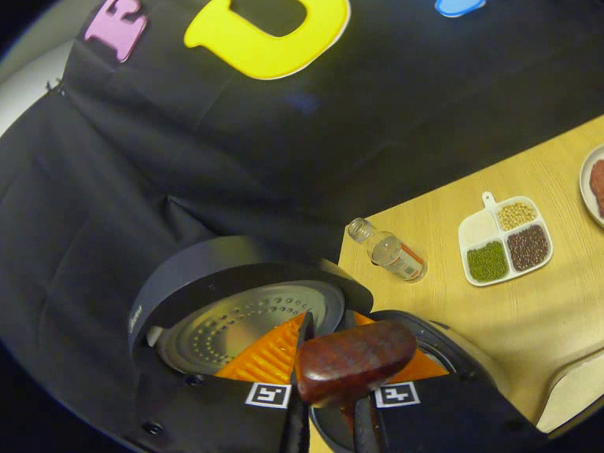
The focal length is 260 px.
Operator: Which one is closer up, pixel (388,263) or pixel (289,211)?
Robot: It looks like pixel (388,263) is nearer.
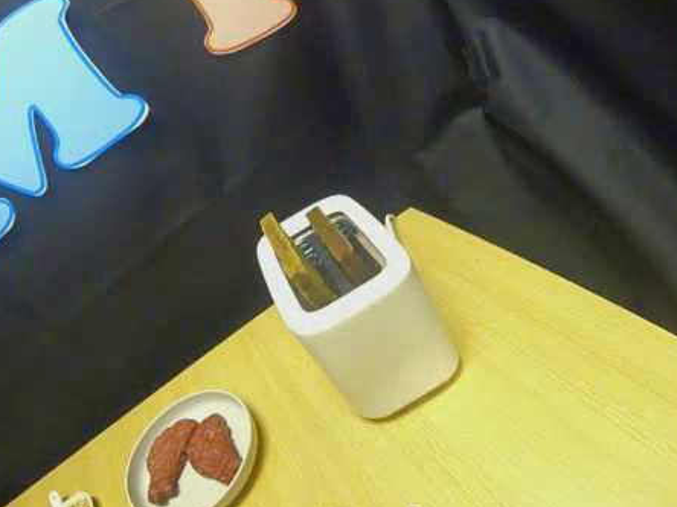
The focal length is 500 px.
Operator: Which one is closer up, pixel (546,303) or pixel (267,165)?
Robot: It looks like pixel (546,303) is nearer.
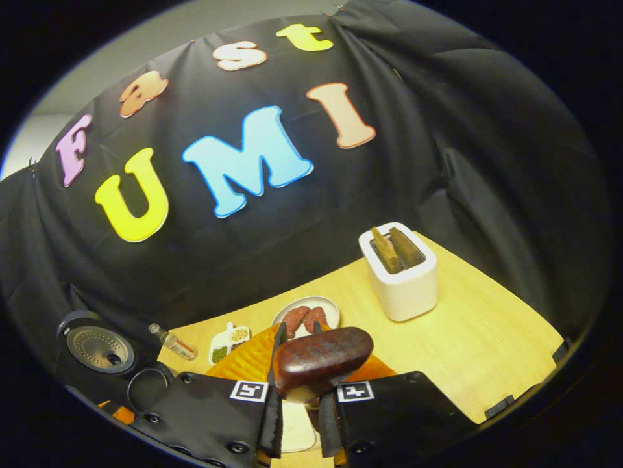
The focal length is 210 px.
Operator: Which one is closer up, pixel (356,259) or pixel (372,337)?
Robot: It looks like pixel (372,337) is nearer.
